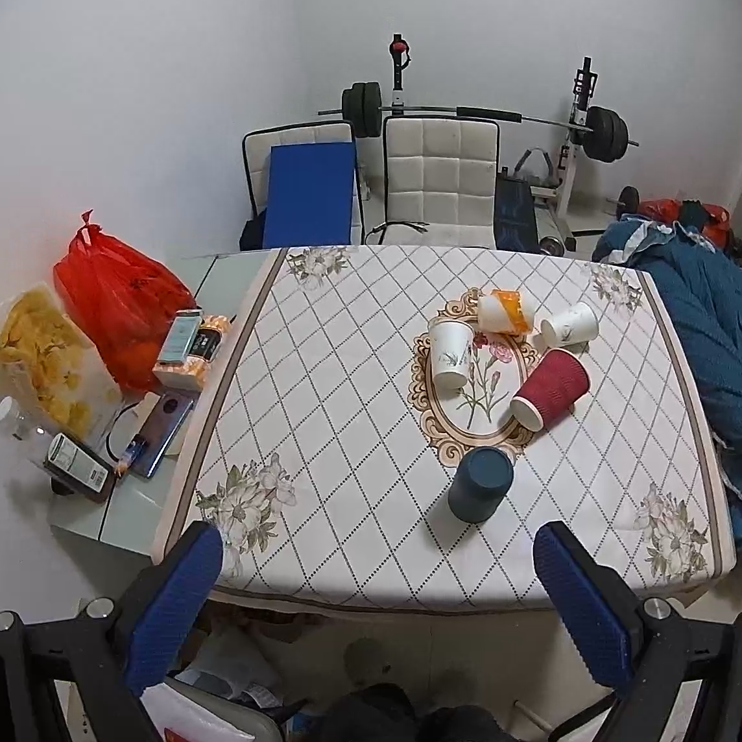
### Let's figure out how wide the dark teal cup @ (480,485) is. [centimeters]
My estimate is 6.2 centimeters.

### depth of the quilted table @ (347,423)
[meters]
That's 0.580 meters.

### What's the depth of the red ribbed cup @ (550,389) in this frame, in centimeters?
51.1 centimeters, roughly.

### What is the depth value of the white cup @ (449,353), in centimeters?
I'd say 56.5 centimeters.

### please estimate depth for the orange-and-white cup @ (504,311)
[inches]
Maybe 23.7 inches.

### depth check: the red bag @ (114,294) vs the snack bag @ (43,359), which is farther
It would be the red bag.

